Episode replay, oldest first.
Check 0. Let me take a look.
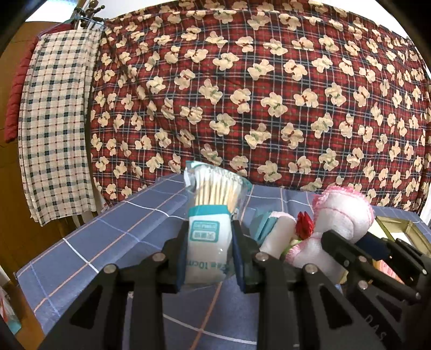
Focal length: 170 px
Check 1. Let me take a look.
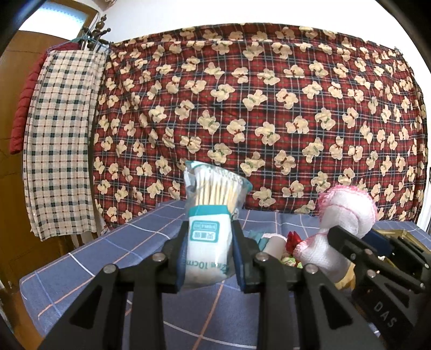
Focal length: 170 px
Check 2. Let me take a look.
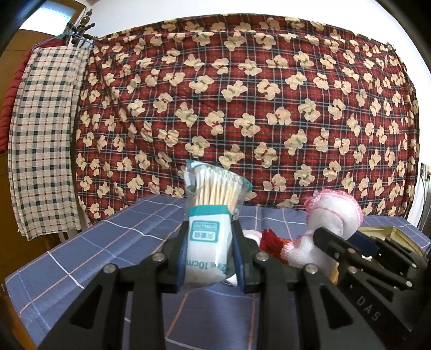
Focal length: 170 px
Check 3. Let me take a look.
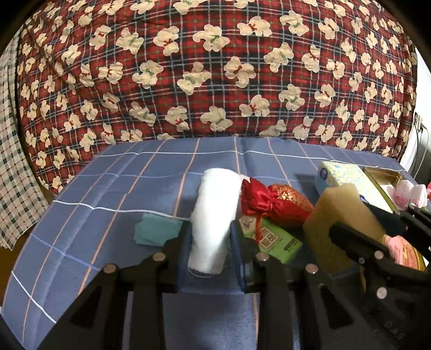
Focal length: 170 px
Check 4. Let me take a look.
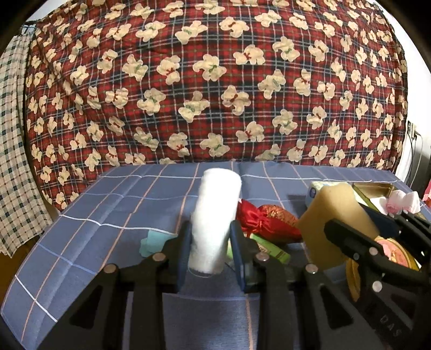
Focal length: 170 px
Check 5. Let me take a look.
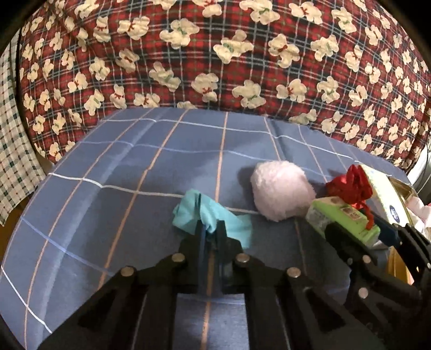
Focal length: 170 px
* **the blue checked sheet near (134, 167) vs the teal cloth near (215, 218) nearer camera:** teal cloth
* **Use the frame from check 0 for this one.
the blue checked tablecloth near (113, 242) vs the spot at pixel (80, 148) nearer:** blue checked tablecloth near (113, 242)
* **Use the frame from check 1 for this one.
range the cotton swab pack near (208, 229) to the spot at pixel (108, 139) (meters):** 0.779
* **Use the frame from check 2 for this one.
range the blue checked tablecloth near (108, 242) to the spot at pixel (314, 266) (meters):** 0.333
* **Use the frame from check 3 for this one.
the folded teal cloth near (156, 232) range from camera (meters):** 0.178
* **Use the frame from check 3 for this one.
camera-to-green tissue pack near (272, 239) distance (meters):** 0.141
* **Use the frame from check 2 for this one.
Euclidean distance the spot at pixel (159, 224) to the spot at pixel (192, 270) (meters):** 0.310
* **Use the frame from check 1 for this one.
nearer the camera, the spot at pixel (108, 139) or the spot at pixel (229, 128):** spot at pixel (229, 128)
